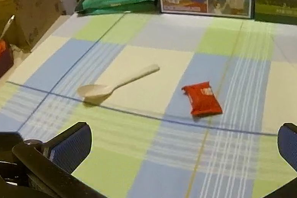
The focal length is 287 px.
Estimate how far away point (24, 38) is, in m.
1.169
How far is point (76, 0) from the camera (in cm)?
168.8
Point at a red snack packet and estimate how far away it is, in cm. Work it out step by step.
Position in the image: (202, 99)
Edge pixels: (190, 104), (214, 95)
Apparent size = √((214 - 190)² + (104 - 95)²) = 26 px
Real size ≈ 3.9 cm
Distance from the camera = focal length × real size / apparent size = 287 × 3.9 / 26 = 43.0 cm
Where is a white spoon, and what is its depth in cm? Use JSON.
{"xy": [115, 85], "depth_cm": 48.2}
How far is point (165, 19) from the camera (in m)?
0.675
